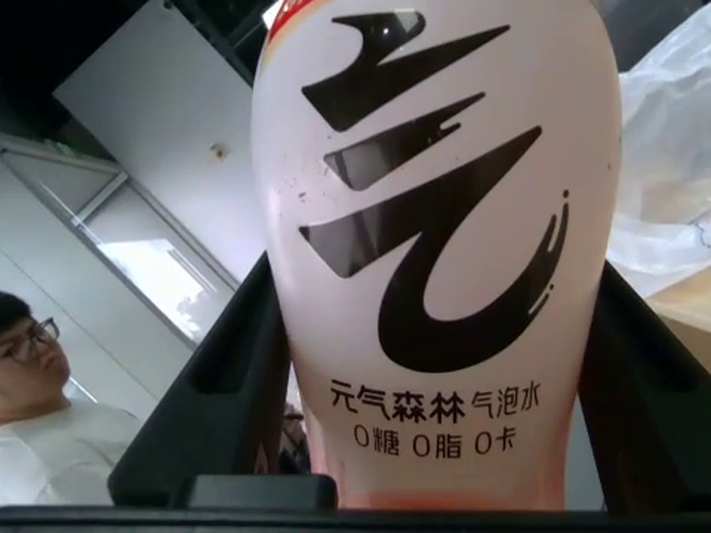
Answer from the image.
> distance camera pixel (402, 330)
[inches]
around 3.0 inches
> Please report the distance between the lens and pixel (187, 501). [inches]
around 2.5 inches
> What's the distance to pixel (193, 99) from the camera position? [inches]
around 128.2 inches
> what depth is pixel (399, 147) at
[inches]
around 2.7 inches
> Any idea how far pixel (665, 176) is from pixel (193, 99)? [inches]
around 126.1 inches
